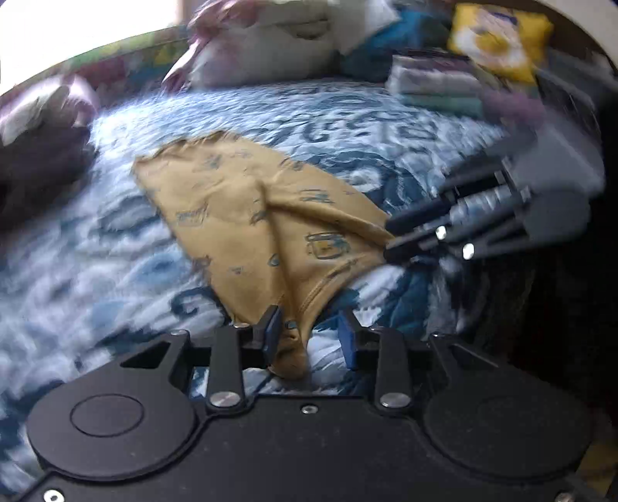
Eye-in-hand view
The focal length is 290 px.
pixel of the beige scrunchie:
Not in the image
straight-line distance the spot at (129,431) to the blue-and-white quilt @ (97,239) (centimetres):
22.4
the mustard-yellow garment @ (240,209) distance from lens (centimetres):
22.6
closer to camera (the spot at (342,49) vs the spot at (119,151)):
spot at (119,151)
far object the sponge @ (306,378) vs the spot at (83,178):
Can't see any sponge
